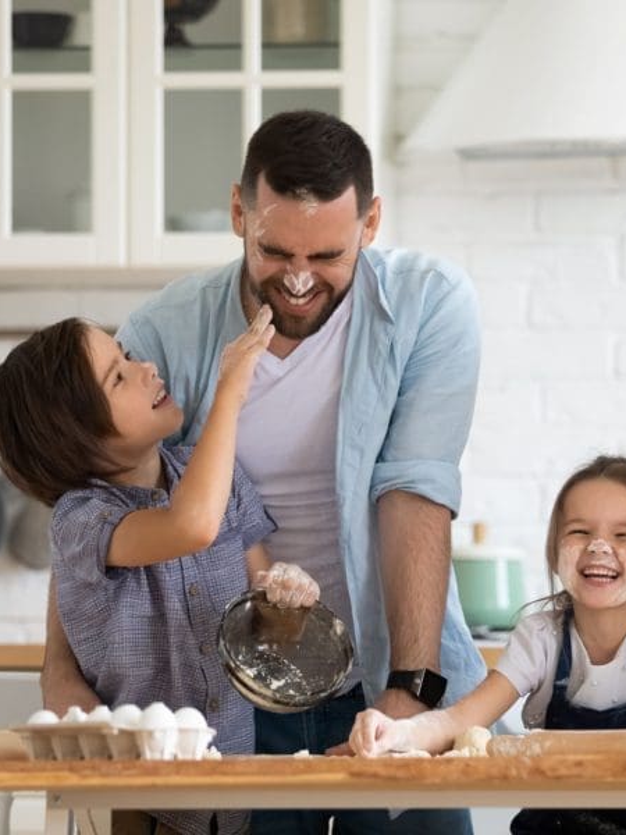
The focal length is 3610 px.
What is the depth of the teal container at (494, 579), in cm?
506.7
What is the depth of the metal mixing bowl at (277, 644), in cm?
361.1
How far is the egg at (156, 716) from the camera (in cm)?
325.3
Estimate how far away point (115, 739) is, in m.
3.267
